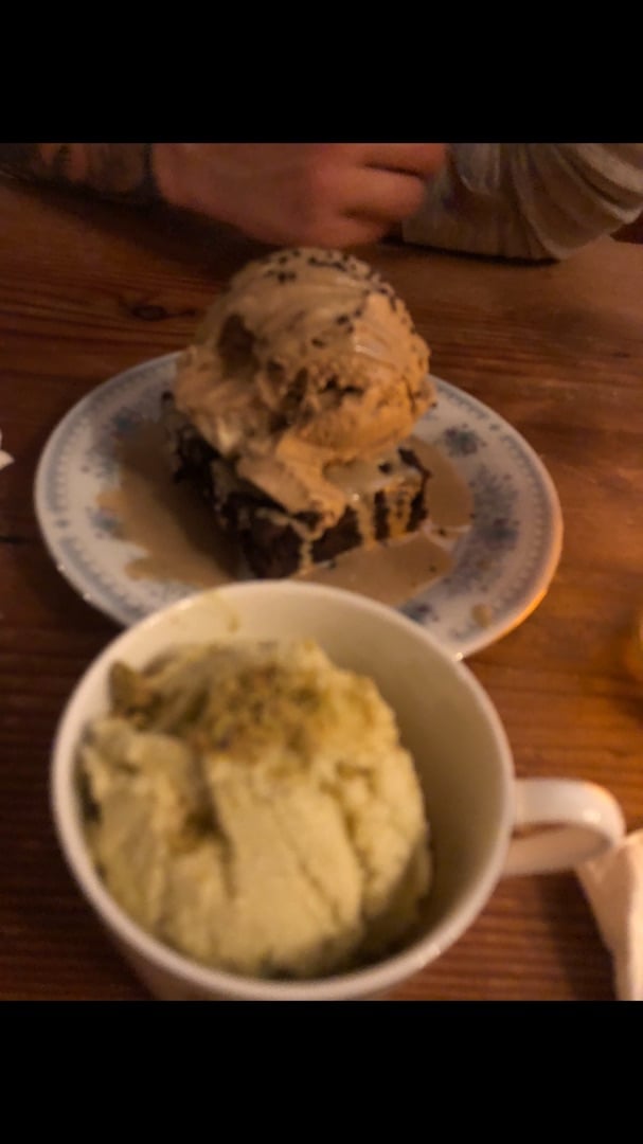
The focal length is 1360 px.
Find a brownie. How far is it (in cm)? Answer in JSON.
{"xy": [284, 529], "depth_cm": 38.8}
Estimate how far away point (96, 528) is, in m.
0.382
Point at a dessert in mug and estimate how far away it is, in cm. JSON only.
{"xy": [255, 808], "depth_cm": 27.2}
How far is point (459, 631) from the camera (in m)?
0.367
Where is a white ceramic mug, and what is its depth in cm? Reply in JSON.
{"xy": [431, 742], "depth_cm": 30.0}
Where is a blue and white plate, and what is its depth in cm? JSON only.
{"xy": [447, 605], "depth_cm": 37.7}
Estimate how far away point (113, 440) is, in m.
0.416
